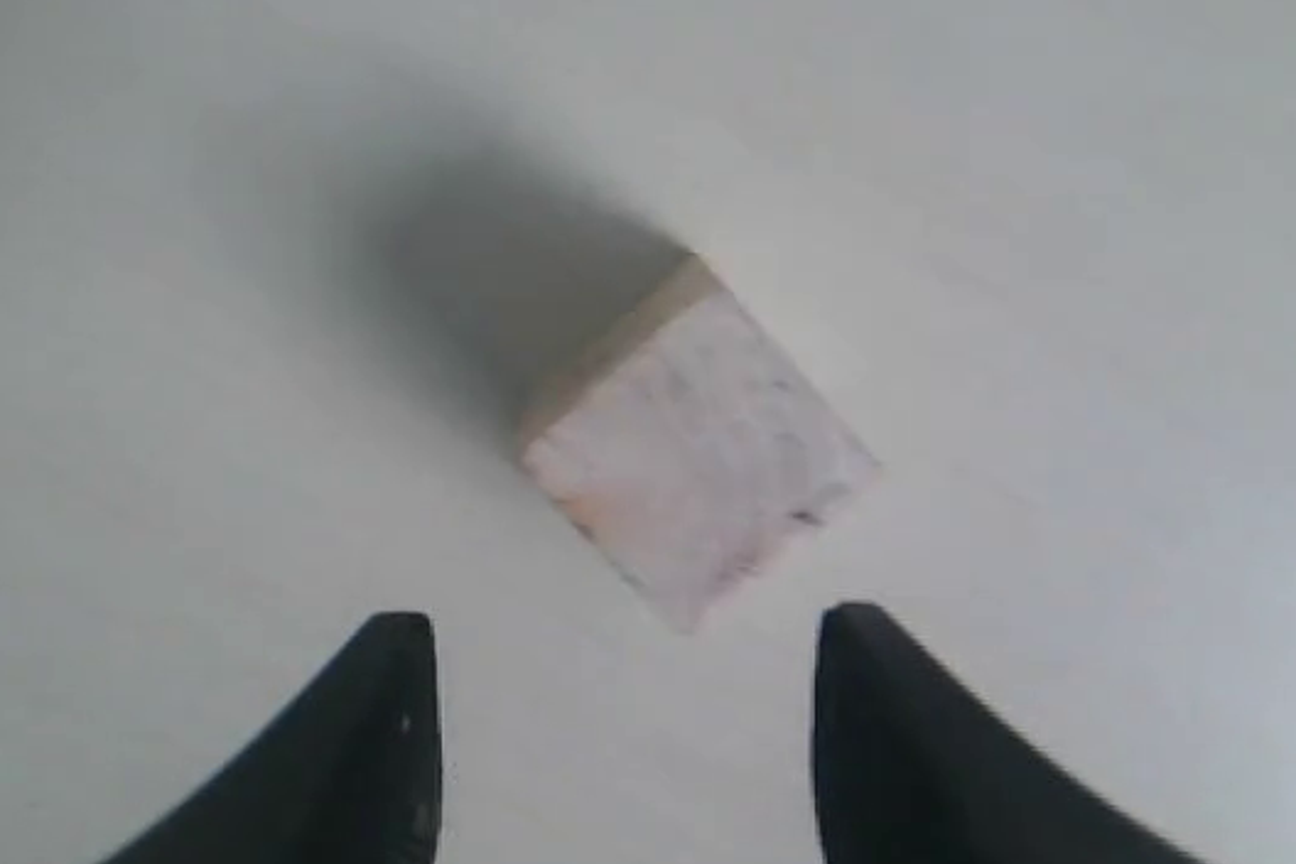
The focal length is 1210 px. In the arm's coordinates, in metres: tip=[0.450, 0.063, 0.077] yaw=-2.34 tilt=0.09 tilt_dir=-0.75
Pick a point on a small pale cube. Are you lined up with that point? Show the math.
Small pale cube: at (683, 445)
Going straight down, the gripper lands at: (618, 497)
Offset right in the image ≈ 0.009 m
Offset up in the image ≈ 0.008 m
Image right, in the arm's axes = (cos(yaw), sin(yaw)) = (cos(-2.34), sin(-2.34)) = (-0.696, -0.718)
Image up, in the arm's axes = (-sin(yaw), cos(yaw)) = (0.718, -0.696)
Move = offset right * image right + offset up * image up = 0.009 * (-0.696, -0.718) + 0.008 * (0.718, -0.696) = (-0.001, -0.012) m
New position = tip + move = (0.450, 0.063) + (-0.001, -0.012) = (0.449, 0.051) m
Length of the move = sqrt((-0.001)^2 + (-0.012)^2) = 0.012 m
Lined up (within 0.02 m)? 0.012 < 0.02, so yes
